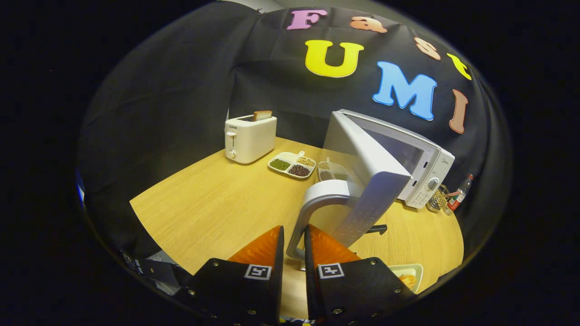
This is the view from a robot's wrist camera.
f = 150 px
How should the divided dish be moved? Keep it level and move it slowly so the small pieces in it don't spill.
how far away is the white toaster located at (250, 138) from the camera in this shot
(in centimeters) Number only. 45.0
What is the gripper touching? The gripper's fingers are at the handle of the open microwave door.
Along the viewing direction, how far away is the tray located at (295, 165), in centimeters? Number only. 53.0
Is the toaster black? No, the toaster is white.
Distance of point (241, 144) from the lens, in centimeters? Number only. 45.1
